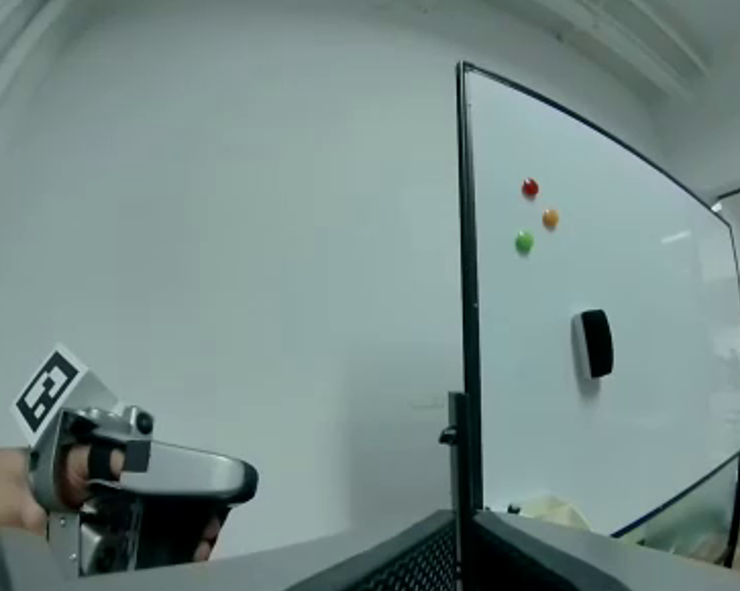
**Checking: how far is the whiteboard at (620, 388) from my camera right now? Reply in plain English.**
406 mm, roughly.

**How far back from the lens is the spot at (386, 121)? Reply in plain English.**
1193 mm or so.

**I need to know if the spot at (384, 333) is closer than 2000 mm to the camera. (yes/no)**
yes

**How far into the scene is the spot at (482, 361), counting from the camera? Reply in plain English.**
I'd estimate 371 mm.

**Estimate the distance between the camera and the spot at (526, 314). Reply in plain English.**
Roughly 399 mm from the viewpoint.

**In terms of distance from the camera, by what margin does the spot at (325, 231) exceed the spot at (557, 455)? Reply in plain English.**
Roughly 683 mm farther from the camera.

